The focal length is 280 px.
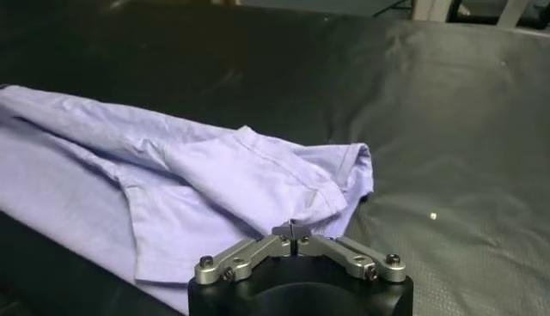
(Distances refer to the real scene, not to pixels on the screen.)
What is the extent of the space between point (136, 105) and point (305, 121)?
0.838 feet

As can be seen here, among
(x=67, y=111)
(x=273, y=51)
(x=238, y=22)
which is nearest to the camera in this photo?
(x=67, y=111)

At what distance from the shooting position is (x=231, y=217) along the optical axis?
26.0 centimetres

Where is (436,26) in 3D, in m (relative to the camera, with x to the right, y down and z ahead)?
(0.264, -0.226, 0.463)

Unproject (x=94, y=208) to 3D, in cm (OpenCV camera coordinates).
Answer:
(-18.0, 4.5, 27.8)

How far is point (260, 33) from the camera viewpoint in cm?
51.6

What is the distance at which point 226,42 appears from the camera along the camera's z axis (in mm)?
512

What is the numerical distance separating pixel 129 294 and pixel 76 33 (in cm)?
64.0

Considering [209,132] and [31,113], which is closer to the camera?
[209,132]

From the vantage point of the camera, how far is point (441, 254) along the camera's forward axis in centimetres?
23.1

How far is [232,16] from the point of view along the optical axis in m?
0.579

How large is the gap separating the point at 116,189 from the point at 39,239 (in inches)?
3.72

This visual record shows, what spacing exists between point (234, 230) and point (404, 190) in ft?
0.551

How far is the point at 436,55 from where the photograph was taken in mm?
412

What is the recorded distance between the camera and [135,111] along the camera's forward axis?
34.2 cm

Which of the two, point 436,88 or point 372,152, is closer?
point 372,152

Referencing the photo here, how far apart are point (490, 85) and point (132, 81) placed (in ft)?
1.717

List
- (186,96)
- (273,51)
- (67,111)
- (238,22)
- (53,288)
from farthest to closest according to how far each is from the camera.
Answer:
(238,22), (273,51), (186,96), (67,111), (53,288)

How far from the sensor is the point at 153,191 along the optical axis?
0.272m

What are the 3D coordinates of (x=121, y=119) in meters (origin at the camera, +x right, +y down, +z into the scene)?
(-0.188, -0.052, 0.340)

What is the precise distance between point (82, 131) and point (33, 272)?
0.151 meters

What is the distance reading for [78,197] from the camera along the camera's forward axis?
0.286 meters

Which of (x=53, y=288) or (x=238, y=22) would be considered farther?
(x=238, y=22)
